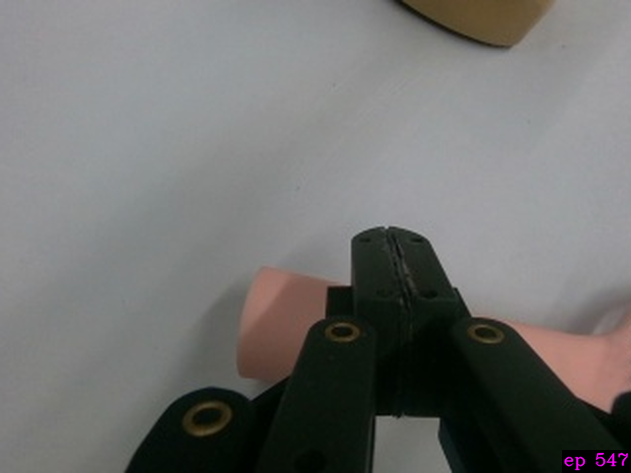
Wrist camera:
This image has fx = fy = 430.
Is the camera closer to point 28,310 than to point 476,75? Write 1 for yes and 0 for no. 1
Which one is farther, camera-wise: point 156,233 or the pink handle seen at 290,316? point 156,233
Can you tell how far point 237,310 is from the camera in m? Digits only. 0.140
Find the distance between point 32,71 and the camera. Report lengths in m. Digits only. 0.176
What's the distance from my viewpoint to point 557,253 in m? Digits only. 0.147
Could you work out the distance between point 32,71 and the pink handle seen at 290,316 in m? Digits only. 0.155
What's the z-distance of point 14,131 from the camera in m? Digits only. 0.166
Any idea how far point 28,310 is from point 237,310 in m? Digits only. 0.065
